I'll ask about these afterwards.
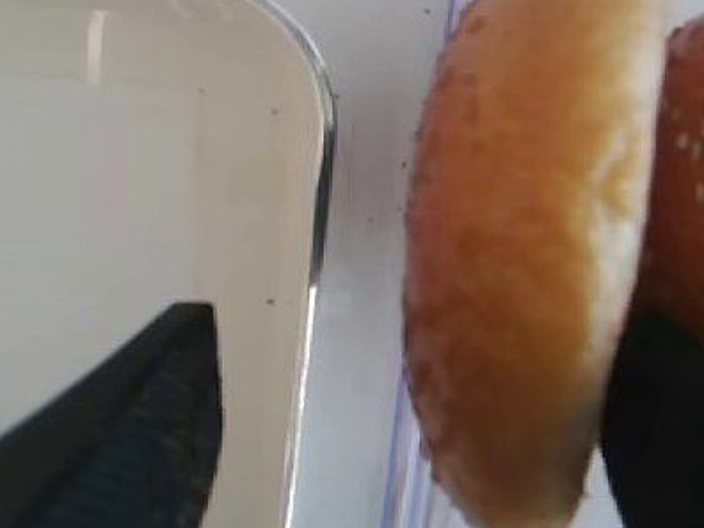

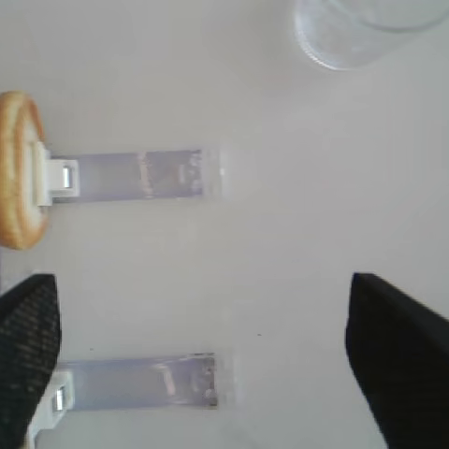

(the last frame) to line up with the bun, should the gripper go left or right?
left
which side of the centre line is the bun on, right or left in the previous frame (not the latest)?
right
